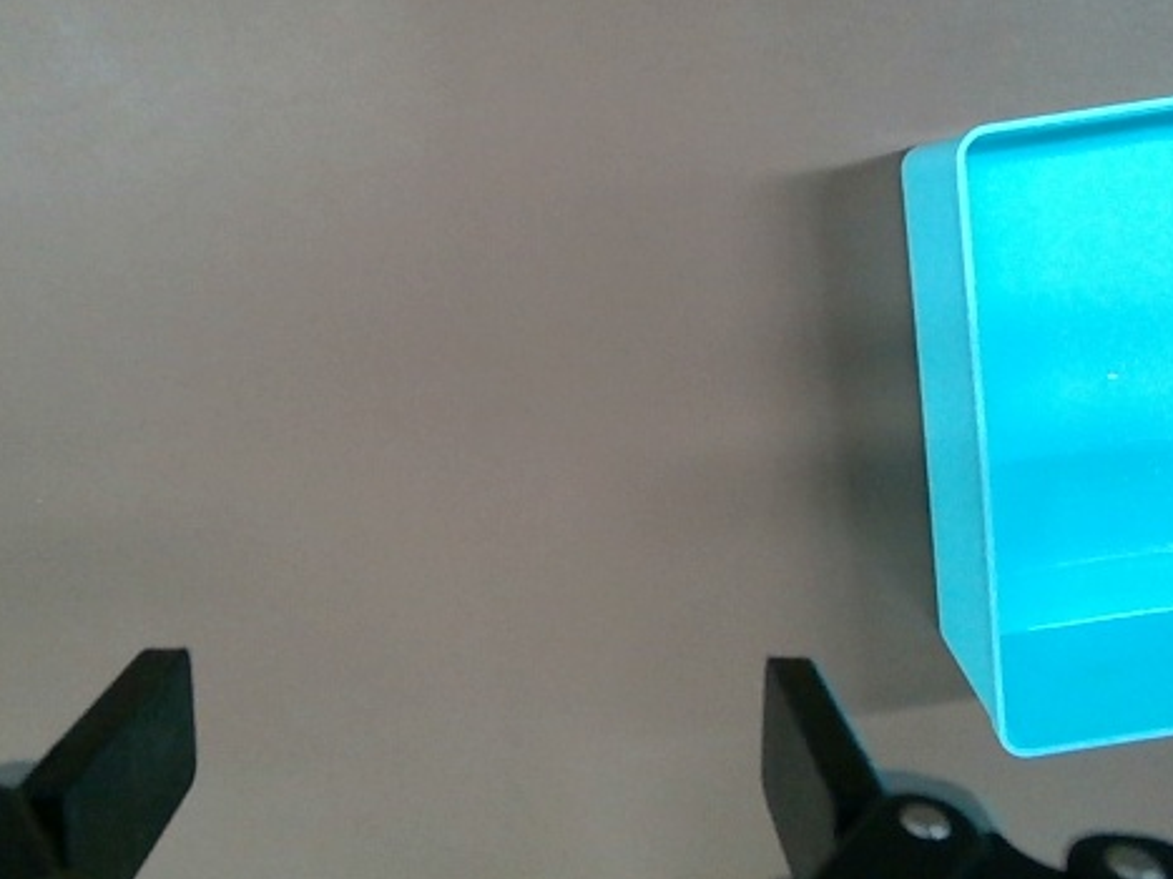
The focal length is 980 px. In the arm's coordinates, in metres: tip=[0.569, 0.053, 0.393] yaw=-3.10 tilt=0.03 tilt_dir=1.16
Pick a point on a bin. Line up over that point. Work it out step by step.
Bin: pixel (945, 443)
Spot straight below the gripper: (533, 328)
Gap right in the picture ≈ 0.225 m
Gap up in the picture ≈ -0.061 m
Picture right, in the arm's axes = (cos(yaw), sin(yaw)) = (cos(-3.10), sin(-3.10)) = (-0.999, -0.042)
Picture up, in the arm's axes = (-sin(yaw), cos(yaw)) = (0.042, -0.999)
Move = gap right × picture right + gap up × picture up = 0.225 × (-0.999, -0.042) + (-0.061) × (0.042, -0.999) = (-0.227, 0.051) m
New position = tip + move = (0.569, 0.053) + (-0.227, 0.051) = (0.342, 0.104) m
Distance to move = √((-0.227)² + 0.051²) = 0.233 m
Already lined up (within 0.02 m)? 0.233 ≥ 0.02, so no
